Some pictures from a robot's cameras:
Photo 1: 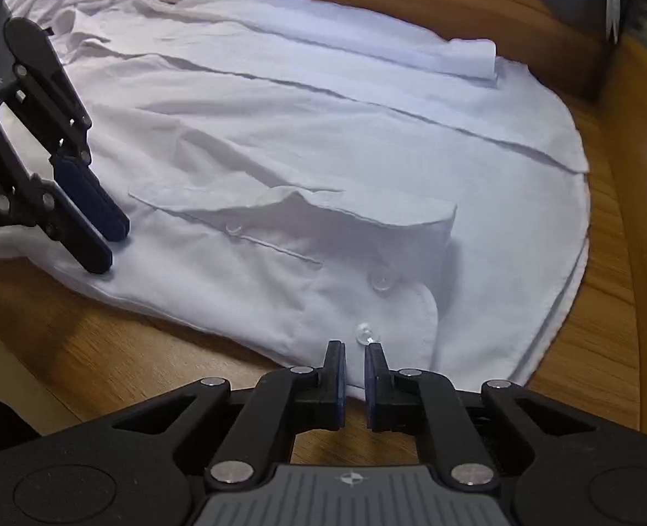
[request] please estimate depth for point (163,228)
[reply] 220 millimetres
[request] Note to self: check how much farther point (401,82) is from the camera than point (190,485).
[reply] 331 millimetres
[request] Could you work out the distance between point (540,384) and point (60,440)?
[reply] 195 millimetres
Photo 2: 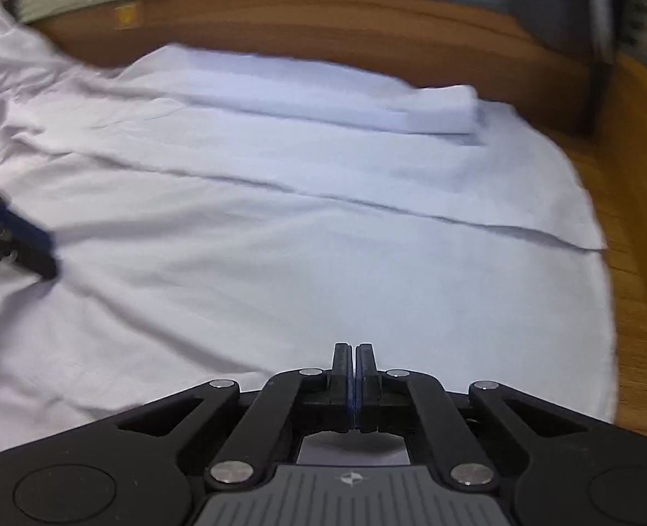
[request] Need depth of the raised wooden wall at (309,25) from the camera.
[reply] 478 millimetres
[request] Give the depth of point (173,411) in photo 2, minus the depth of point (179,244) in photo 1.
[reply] -134 millimetres
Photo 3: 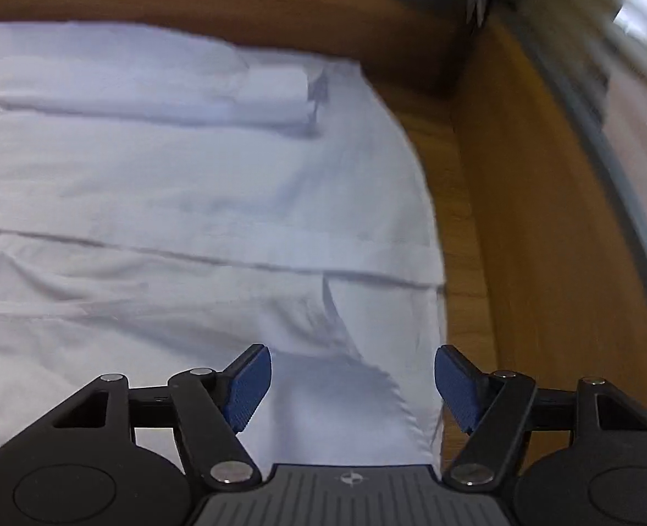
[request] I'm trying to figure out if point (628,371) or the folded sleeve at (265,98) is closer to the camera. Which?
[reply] point (628,371)
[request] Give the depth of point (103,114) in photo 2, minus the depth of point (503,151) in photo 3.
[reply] 145 millimetres
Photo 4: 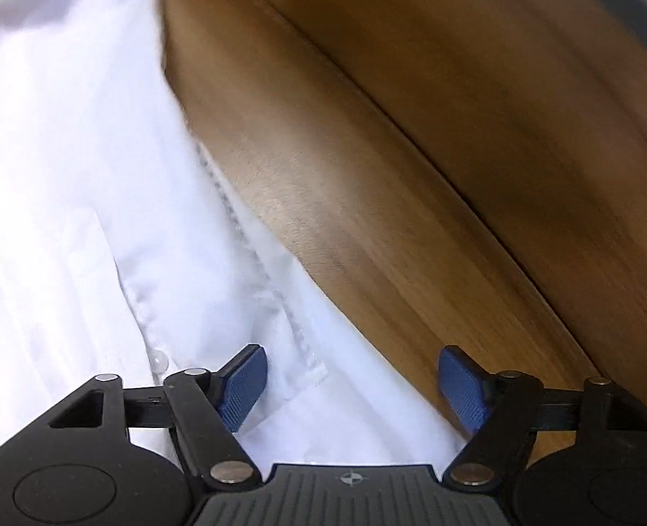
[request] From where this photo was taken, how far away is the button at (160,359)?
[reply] 154 millimetres
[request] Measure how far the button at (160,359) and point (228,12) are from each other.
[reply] 186 millimetres
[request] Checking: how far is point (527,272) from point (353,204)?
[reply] 85 millimetres
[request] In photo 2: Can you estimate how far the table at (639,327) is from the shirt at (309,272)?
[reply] 208 millimetres
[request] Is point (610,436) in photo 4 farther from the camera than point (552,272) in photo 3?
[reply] no
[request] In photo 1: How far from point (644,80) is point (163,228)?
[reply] 456 millimetres
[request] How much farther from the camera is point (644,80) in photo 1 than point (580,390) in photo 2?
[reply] 127 millimetres
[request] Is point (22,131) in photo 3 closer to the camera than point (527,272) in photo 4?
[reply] no
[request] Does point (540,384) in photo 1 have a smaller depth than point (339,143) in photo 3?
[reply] yes
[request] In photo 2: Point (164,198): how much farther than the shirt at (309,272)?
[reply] 55 millimetres
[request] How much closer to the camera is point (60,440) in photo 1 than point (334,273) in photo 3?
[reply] 198 millimetres
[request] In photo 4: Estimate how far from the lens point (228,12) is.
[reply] 198 millimetres
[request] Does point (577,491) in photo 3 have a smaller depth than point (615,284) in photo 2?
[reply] yes
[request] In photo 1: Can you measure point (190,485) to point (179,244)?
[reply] 174 millimetres
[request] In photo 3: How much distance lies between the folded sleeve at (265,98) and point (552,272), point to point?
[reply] 245 millimetres
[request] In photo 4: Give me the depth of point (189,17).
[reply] 200 millimetres
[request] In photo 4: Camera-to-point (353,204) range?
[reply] 176 millimetres
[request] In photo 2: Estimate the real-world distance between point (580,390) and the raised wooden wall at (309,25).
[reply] 512 millimetres
